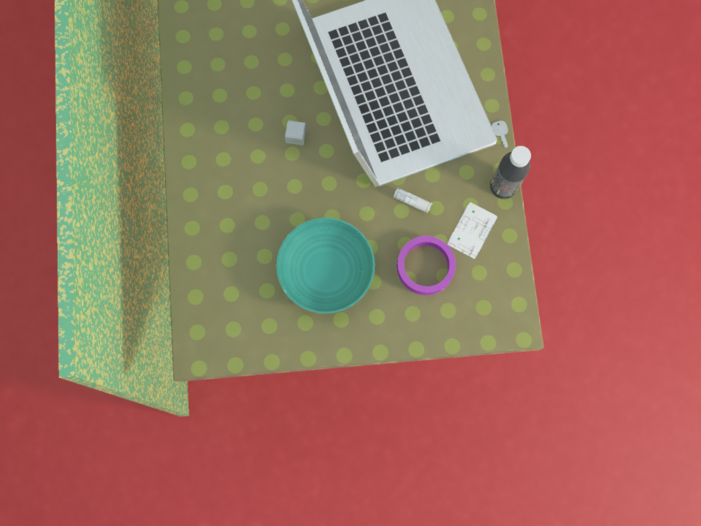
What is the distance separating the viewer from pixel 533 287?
1.456 m

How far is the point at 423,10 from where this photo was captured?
1560 mm

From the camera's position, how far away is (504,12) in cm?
231.6

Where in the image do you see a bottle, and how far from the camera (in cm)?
(510, 172), 137.9 cm

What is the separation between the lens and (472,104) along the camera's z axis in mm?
1519

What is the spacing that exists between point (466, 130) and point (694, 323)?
96.8 centimetres

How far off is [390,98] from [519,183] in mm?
280

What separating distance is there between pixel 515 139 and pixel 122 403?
1182 mm

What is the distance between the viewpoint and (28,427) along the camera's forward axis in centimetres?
205.2

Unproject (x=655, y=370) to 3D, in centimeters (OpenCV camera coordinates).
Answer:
(73.9, 26.1, 209.7)

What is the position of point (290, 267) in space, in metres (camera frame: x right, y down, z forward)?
(-0.099, 0.007, 1.446)

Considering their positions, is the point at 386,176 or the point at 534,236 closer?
the point at 386,176

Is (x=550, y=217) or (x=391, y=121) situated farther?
(x=550, y=217)

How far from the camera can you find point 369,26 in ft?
5.087

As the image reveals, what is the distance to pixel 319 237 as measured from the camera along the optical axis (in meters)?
1.460

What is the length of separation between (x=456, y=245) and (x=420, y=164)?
154 millimetres

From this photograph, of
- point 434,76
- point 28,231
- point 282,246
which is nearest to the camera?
point 282,246

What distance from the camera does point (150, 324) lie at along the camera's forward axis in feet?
5.616

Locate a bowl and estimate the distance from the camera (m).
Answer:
(326, 265), 1.457 m
